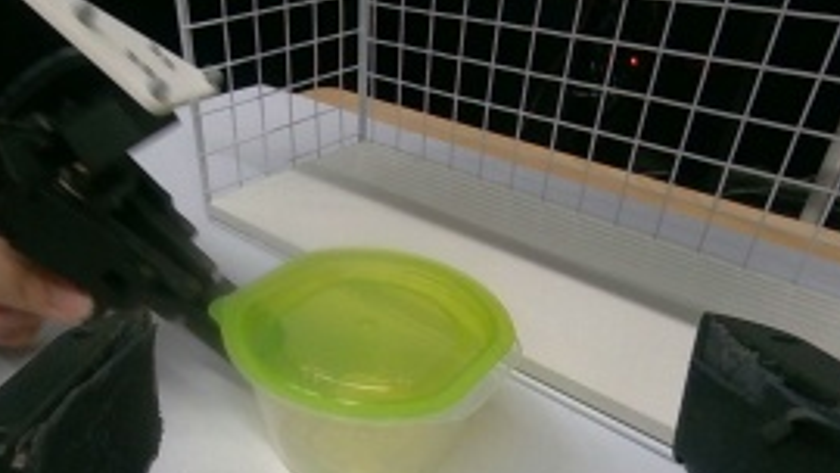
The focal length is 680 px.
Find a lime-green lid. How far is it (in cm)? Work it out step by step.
Pixel: (368, 368)
Endpoints: (225, 334), (511, 334)
Size in the image = 511 − 225 = 286 px
Physical size ≈ 10.5 cm
Depth = focal length × physical size / size in the image = 680 × 10.5 / 286 = 25.0 cm
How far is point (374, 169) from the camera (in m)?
0.49
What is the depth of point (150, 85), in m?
0.24
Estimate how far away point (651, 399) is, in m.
0.29
